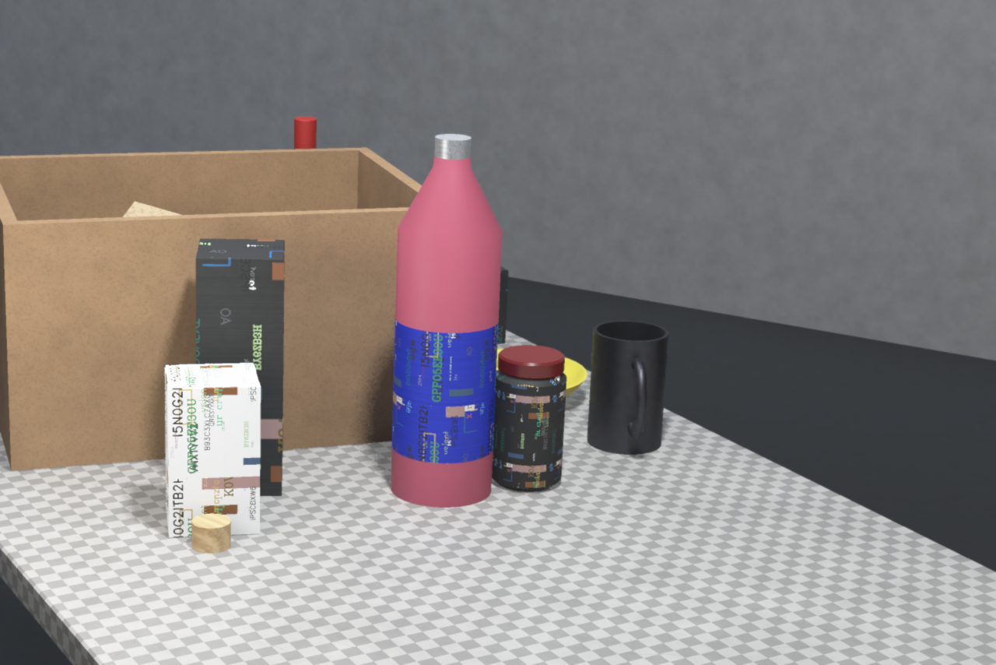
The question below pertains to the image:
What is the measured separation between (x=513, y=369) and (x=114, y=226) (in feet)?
1.191

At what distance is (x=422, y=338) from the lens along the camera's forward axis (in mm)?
1554

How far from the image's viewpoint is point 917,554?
153.6 centimetres

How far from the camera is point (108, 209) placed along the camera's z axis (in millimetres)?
1886

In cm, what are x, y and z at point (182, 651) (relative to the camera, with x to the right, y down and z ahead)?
(-22.1, 22.3, 130.9)

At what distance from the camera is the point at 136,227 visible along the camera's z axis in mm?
1608

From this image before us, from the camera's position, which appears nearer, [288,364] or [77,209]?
[288,364]

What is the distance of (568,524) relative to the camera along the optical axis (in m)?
1.567

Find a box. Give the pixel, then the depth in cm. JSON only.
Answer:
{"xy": [212, 445], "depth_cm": 148.9}

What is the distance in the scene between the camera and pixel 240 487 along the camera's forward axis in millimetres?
1503

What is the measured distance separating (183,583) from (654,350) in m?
0.515

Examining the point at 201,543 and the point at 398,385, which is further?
the point at 398,385

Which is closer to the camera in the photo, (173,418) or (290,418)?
(173,418)

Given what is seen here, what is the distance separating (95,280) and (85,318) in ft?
0.114

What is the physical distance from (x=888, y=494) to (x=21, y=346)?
2.383m

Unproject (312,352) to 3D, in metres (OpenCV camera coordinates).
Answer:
(-0.168, 0.018, 1.693)

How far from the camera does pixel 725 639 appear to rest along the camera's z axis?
53.69 inches

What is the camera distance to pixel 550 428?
1.619 metres

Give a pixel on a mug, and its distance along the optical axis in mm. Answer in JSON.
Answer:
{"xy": [627, 387], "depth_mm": 1720}
